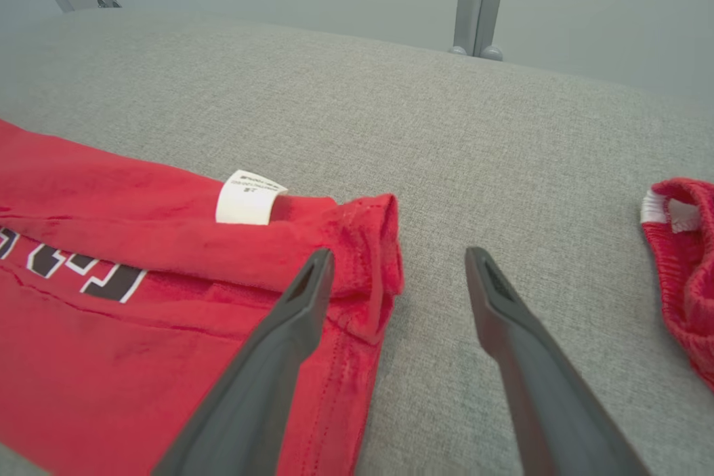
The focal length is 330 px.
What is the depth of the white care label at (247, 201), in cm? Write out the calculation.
True span ≈ 2.4 cm
Edge pixels: (237, 223), (261, 176)
Span in pixels = √((261 - 237)² + (223 - 176)²) = 53 px
Depth = focal length · true span / span in pixels = 330 · 2.4 / 53 = 14.9 cm
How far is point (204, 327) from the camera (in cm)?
13.3
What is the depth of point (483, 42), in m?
0.570
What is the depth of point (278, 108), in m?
0.251
